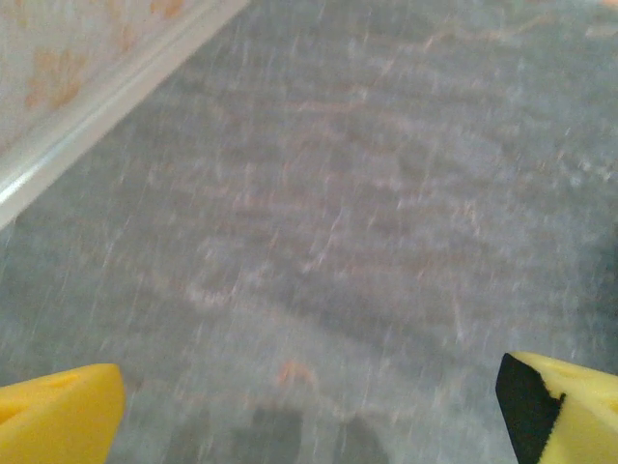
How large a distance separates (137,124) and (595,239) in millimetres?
294

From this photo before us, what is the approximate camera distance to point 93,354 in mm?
175

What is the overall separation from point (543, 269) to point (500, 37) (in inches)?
8.44

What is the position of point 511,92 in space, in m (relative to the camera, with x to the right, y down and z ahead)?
(0.158, -0.107, 0.286)

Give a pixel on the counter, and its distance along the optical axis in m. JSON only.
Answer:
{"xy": [386, 193], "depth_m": 0.232}

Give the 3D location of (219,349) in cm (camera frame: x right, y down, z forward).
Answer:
(-4.0, 5.5, 18.1)

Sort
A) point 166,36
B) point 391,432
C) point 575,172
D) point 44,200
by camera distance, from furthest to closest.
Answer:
point 166,36 > point 575,172 > point 44,200 > point 391,432

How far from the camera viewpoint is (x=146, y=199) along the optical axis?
0.21 m

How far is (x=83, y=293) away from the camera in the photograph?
0.616 feet

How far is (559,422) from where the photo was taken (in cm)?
7.2

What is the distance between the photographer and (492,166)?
0.818 ft

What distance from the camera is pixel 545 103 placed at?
284 millimetres

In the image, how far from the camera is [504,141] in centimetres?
26.1

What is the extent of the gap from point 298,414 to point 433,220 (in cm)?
13.1

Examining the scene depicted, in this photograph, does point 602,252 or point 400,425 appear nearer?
point 400,425

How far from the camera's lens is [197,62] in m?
0.27

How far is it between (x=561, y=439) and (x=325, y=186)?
176mm

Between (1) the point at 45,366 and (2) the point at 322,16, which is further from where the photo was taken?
(2) the point at 322,16
